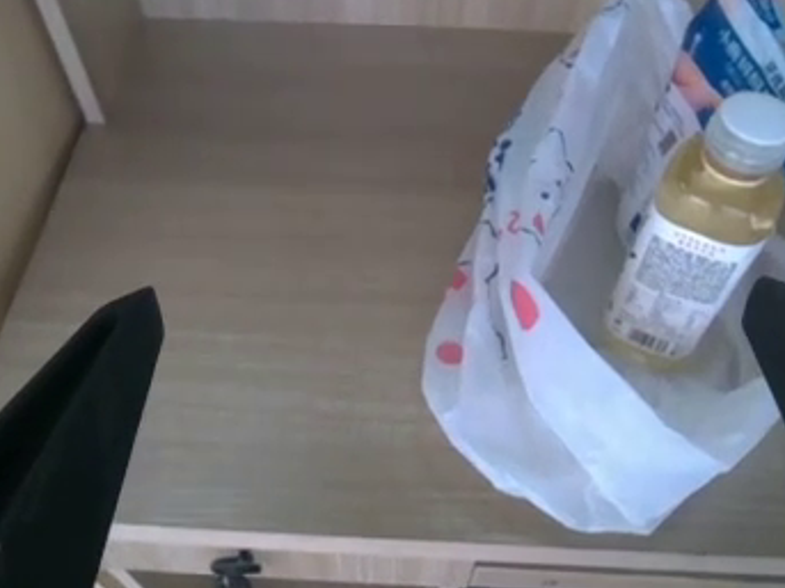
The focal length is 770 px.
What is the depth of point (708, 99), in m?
0.451
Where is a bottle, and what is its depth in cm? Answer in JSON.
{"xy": [708, 225], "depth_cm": 38.5}
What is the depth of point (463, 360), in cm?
43.3
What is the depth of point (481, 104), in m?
0.615
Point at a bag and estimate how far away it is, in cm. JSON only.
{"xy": [600, 440], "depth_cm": 38.8}
